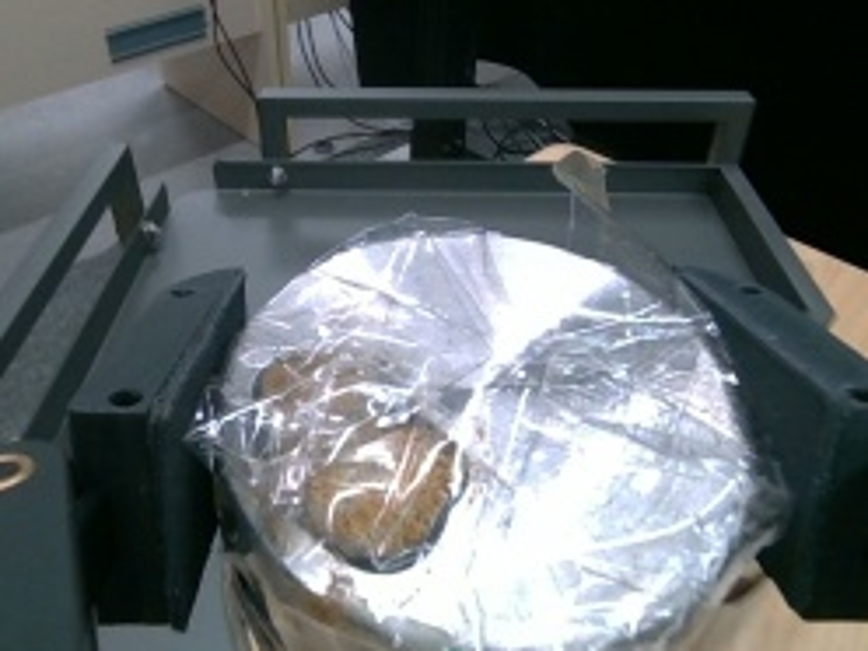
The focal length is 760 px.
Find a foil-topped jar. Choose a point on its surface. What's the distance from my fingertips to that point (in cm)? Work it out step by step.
Where the fingertips would meet: pixel (442, 328), depth ≈ 11.4 cm
Foil-topped jar: pixel (505, 498), depth ≈ 7.0 cm
Forward = object depth - fingertip depth = 7.0 - 11.4 = -4.4 cm
Right of the fingertips ≈ 0.2 cm
Down from the fingertips ≈ 1.3 cm
Total distance = √(forward² + right² + down²) = √((-4.4)² + 0.2² + 1.3²) = 4.6 cm
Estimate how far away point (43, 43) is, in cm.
146.4
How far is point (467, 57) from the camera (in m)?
1.691
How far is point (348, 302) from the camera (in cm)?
8.9
